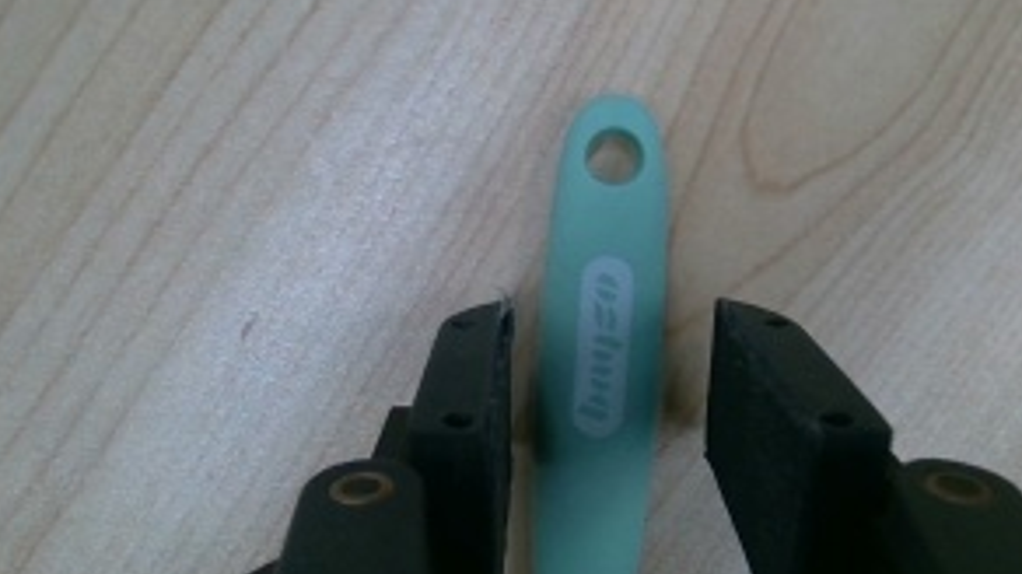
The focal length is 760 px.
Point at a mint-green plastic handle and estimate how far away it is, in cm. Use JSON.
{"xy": [607, 239], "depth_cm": 10.6}
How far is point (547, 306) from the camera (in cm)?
10.8
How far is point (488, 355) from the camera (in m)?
0.08
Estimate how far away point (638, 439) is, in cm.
10.6
